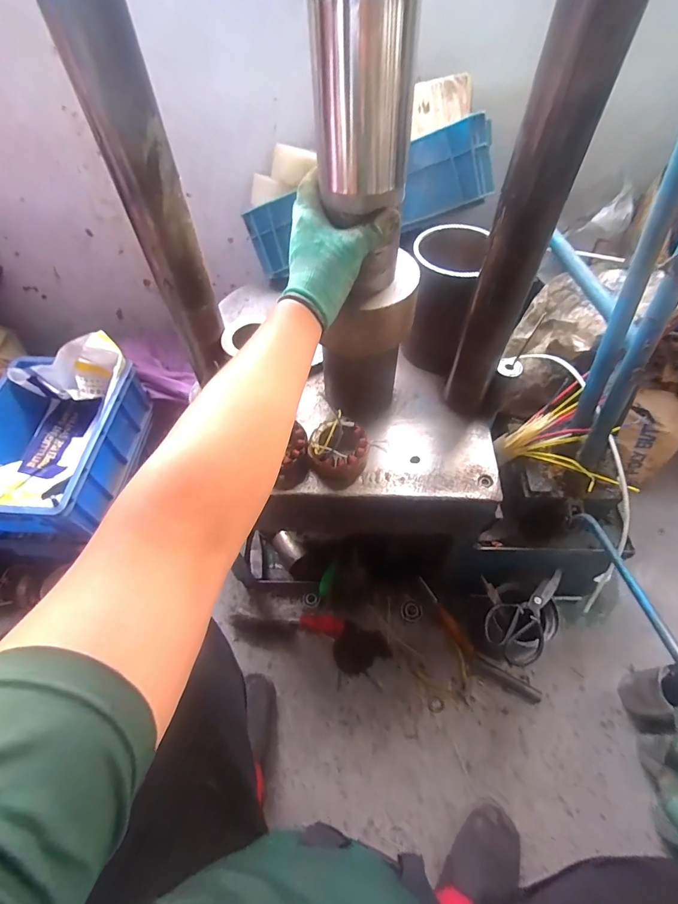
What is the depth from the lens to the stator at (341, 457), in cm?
60.5
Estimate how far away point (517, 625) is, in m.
0.740
